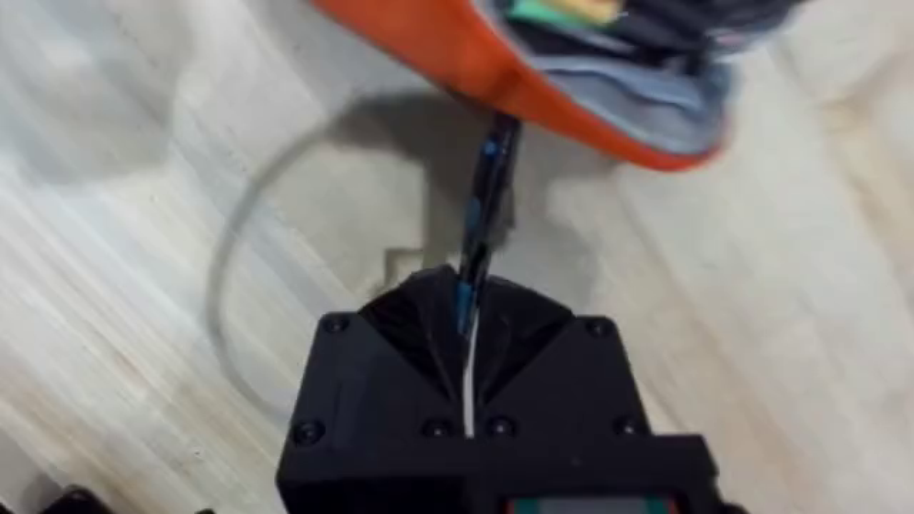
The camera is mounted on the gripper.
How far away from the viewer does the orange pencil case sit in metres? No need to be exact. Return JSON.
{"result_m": 0.19}
